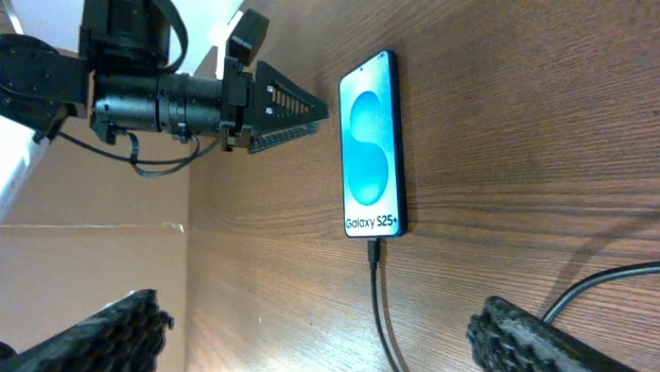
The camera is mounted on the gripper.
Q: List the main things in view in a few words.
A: Phone, robot gripper, cables, wooden table
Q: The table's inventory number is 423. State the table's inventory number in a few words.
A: 423
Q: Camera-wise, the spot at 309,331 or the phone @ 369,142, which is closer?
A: The phone @ 369,142.
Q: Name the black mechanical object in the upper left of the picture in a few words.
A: A robot arm with a gripper
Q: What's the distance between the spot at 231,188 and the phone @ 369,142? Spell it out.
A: Fifteen inches.
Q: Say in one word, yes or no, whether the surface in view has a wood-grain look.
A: Yes
